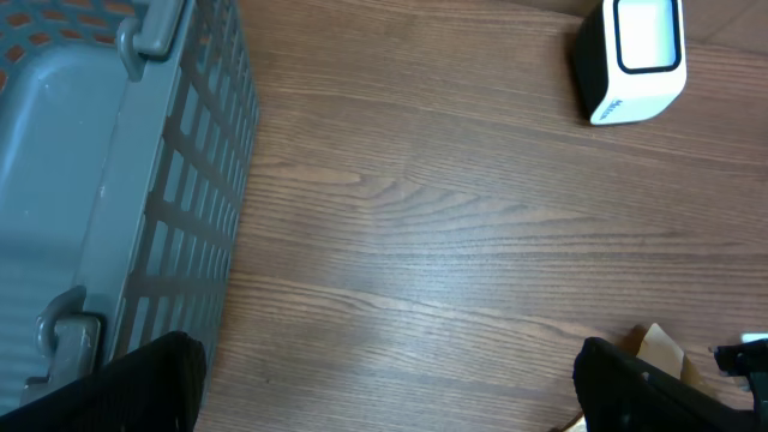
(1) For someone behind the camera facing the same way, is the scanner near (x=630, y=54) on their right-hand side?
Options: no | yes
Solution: yes
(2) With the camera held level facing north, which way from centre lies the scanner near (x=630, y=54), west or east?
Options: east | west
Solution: east
